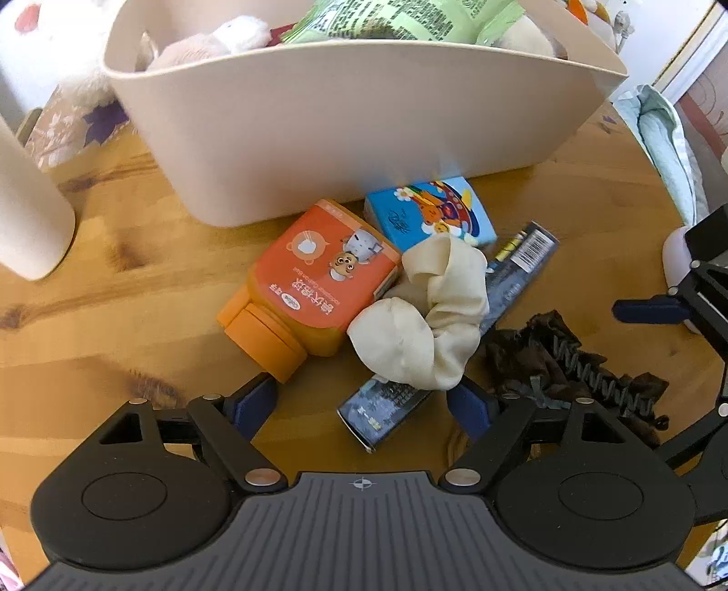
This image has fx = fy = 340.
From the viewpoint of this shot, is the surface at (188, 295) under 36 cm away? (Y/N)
Y
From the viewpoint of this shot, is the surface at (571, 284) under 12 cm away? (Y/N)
N
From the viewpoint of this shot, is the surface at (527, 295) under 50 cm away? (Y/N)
Y
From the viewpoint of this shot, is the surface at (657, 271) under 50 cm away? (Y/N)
Y
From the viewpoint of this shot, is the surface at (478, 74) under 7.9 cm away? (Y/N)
N
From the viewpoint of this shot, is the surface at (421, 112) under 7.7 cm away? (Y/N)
N
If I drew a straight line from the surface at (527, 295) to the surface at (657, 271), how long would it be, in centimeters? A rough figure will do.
17 cm
